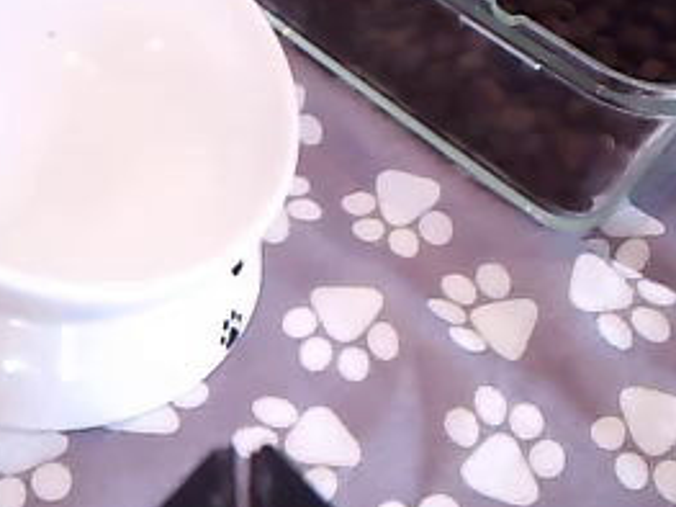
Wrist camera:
How far from the camera would you say the glossy white ceramic pedestal bowl near (x=37, y=91) is in meters?
Approx. 0.314 m
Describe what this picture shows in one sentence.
A white raised bowl and a clear container of brown pellets sit on a greyish-purple patterned cloth, with dark gripper tips at the bottom edge.
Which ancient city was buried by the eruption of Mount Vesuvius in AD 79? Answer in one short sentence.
The Roman city of Pompeii was buried by the eruption.
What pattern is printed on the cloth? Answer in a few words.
Pale paw prints
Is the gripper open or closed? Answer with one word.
Closed
depth from camera for pixel (x=289, y=451)
In meters, please.
Approx. 0.304 m
